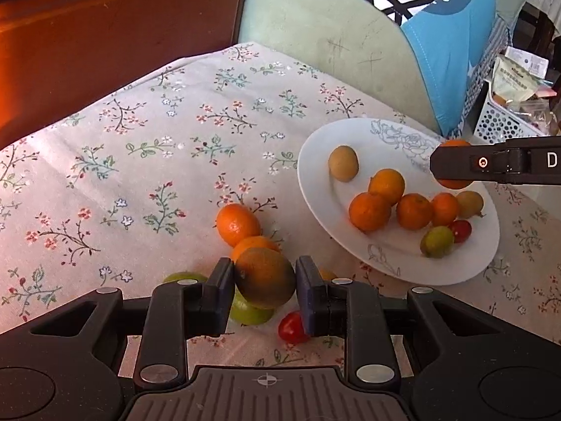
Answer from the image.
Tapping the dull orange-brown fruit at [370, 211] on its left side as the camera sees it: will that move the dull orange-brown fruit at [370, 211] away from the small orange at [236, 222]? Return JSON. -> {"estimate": "yes"}
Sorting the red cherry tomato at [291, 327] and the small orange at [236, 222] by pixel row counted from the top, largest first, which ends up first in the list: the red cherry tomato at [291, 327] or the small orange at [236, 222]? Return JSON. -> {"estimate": "the red cherry tomato"}
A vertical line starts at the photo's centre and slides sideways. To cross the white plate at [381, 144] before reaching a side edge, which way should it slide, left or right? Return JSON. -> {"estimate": "right"}
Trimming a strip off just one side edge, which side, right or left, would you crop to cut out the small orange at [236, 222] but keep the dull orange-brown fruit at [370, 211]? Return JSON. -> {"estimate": "left"}
